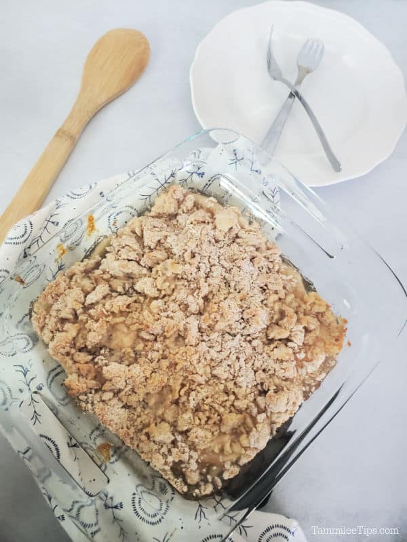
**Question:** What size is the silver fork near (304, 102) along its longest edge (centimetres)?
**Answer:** 15.8

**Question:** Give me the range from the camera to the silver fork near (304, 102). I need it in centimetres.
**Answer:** 68.1

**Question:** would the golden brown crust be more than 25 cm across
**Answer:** No.

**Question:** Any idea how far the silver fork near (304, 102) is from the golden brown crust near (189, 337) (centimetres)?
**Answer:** 28.9

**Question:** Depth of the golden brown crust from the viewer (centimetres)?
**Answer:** 53.9

